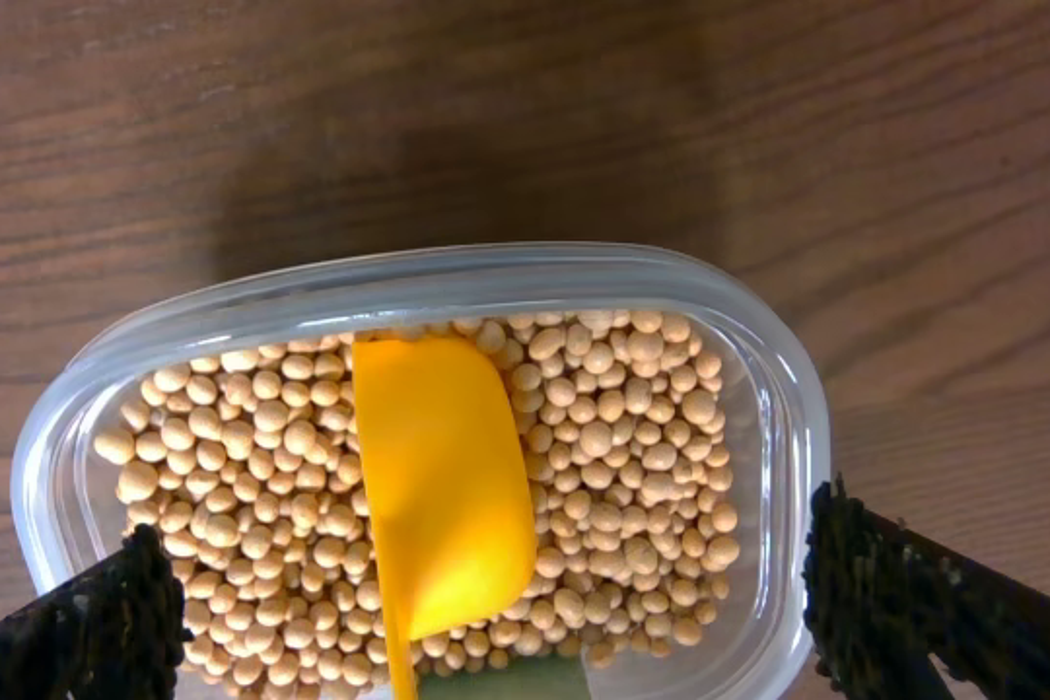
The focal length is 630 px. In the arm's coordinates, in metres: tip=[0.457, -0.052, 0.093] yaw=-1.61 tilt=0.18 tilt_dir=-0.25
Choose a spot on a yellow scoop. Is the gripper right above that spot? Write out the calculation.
Yellow scoop: at (440, 444)
Spot straight below the gripper: (464, 480)
Error right in the picture ≈ -0.004 m
Error up in the picture ≈ 0.007 m
Picture right, in the arm's axes = (cos(yaw), sin(yaw)) = (cos(-1.61), sin(-1.61)) = (-0.039, -0.999)
Picture up, in the arm's axes = (-sin(yaw), cos(yaw)) = (0.999, -0.039)
Move = error right × picture right + error up × picture up = -0.004 × (-0.039, -0.999) + 0.007 × (0.999, -0.039) = (0.007, 0.004) m
New position = tip + move = (0.457, -0.052) + (0.007, 0.004) = (0.464, -0.048) m
Distance to move = √(0.007² + 0.004²) = 0.008 m
Lined up (within 0.02 m)? 0.008 < 0.02, so yes
